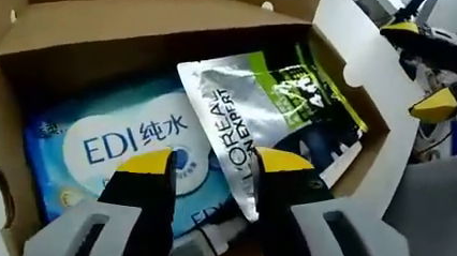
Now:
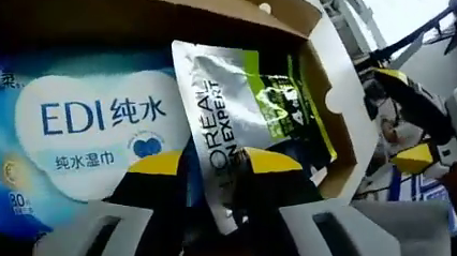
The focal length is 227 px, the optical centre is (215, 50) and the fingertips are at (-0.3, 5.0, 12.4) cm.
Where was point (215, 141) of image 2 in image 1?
[232, 139]
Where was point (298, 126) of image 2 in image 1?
[318, 109]
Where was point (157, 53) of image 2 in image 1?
[171, 76]
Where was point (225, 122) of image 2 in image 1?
[239, 122]
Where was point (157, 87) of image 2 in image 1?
[176, 105]
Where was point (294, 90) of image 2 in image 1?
[308, 76]
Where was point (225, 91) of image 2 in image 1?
[234, 95]
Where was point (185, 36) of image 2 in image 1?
[190, 57]
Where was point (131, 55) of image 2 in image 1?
[150, 83]
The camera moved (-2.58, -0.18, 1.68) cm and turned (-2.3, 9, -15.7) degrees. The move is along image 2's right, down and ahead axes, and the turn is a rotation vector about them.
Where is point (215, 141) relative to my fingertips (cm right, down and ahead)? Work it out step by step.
Same point in image 1: (232, 139)
Lens distortion: small
With the camera's turn undone = (232, 139) rotated by (2.3, -9, 15.7) degrees = (173, 126)
Disparity in x = 173 - 215 = -42 px
Pixels from centre = 173 - 215 = -42 px
Depth = (focal length · move right - pixels from centre · move ahead) / disparity = (227 · (-2.58) - (-42) · 1.68) / (-42) = (-585.66 - (-70.56)) / (-42) = -515.1 / (-42) = 12.3 cm
Right of the camera ≈ 0.0 cm
Down from the camera ≈ 5.2 cm
Offset = (right, down, depth) - fingertips = (0.0, 5.2, 12.3) - (-0.3, 5.0, 12.4) = (0.3, 0.2, -0.1) cm
Between the fingers? yes
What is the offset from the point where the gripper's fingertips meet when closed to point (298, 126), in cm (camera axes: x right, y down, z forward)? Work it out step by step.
Same point in image 1: (318, 109)
Lens distortion: significant, but it mostly cancels in the depth
With the camera's turn undone = (318, 109) rotated by (2.3, -9, 15.7) degrees = (260, 116)
Disparity in x = 260 - 298 = -38 px
Pixels from centre = 260 - 215 = 45 px
Depth = (focal length · move right - pixels from centre · move ahead) / disparity = (227 · (-2.58) - 45 · 1.68) / (-38) = (-585.66 - 75.6) / (-38) = -661.26 / (-38) = 17.4 cm
Right of the camera ≈ 7.0 cm
Down from the camera ≈ 6.4 cm
Offset = (right, down, depth) - fingertips = (7.0, 6.4, 17.4) - (-0.3, 5.0, 12.4) = (7.3, 1.4, 5.0) cm
Between the fingers? no
